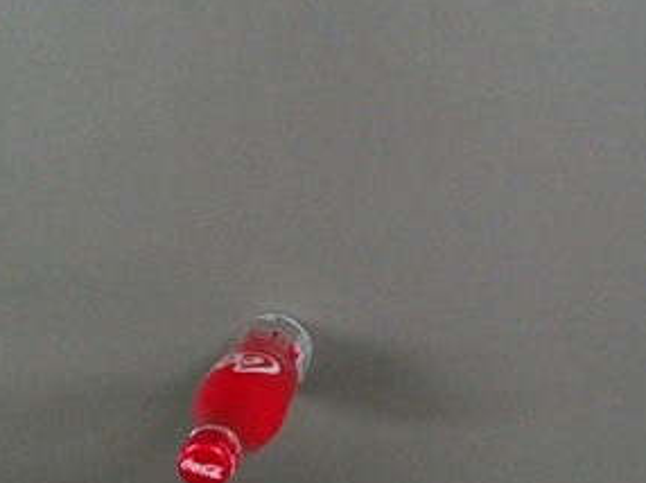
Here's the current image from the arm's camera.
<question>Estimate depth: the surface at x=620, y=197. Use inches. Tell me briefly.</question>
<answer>The surface at x=620, y=197 appears at a camera distance of 22.4in.</answer>
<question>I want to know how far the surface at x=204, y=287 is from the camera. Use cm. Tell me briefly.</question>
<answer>The surface at x=204, y=287 has a depth from the camera of 61.0cm.</answer>
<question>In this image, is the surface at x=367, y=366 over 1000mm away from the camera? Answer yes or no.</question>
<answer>No</answer>
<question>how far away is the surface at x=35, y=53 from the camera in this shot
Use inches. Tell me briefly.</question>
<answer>The surface at x=35, y=53 has a depth from the camera of 23.4in.</answer>
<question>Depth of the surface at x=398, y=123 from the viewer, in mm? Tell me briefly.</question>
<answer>The surface at x=398, y=123 lies at roughly 575mm from the camera.</answer>
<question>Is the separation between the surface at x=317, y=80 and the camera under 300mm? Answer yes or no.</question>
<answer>No</answer>
